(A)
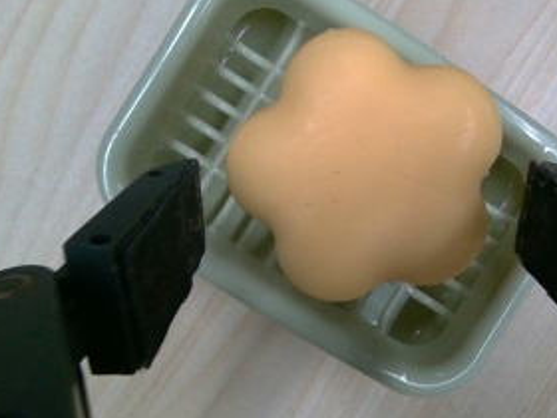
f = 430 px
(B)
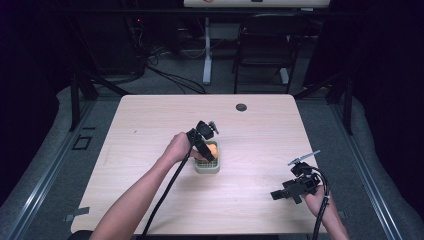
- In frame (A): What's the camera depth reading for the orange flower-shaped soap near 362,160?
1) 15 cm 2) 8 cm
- 2) 8 cm
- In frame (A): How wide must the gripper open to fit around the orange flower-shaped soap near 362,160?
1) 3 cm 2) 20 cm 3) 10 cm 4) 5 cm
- 4) 5 cm
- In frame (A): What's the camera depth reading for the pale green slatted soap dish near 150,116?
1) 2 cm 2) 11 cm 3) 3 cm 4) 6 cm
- 2) 11 cm
